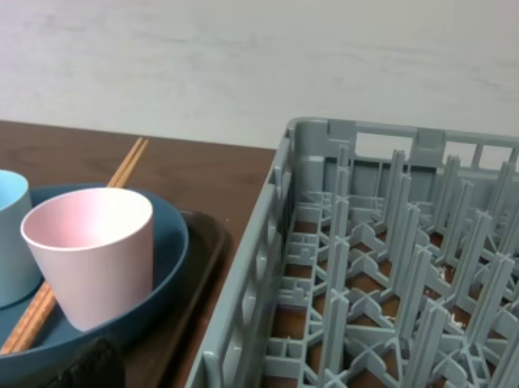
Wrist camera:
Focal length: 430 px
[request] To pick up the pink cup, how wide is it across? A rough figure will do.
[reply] 7 centimetres
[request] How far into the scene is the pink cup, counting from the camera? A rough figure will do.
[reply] 30 centimetres
